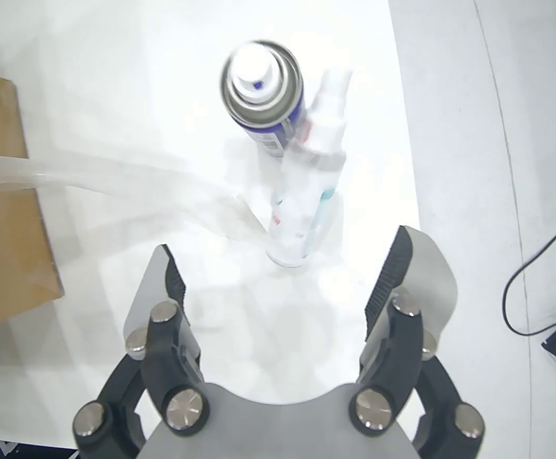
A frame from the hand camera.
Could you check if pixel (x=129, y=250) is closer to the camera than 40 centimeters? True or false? true
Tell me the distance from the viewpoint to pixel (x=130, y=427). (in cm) 7.0 centimeters
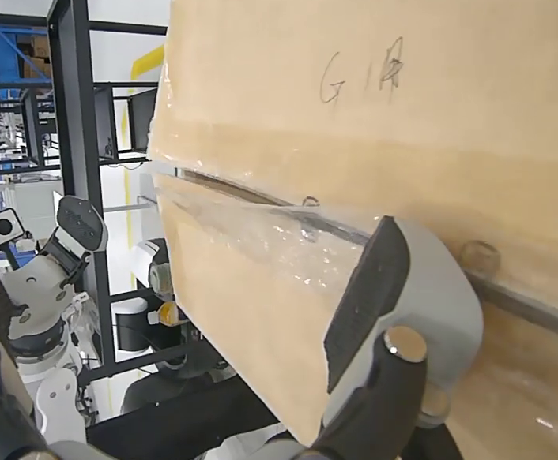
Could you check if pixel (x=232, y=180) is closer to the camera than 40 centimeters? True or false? true
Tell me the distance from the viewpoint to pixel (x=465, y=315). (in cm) 7.8 centimeters
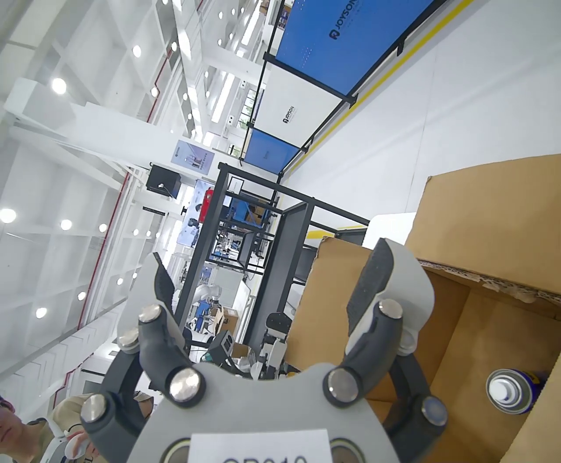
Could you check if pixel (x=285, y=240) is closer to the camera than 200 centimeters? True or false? true
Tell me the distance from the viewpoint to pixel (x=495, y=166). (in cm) 20.3 centimeters
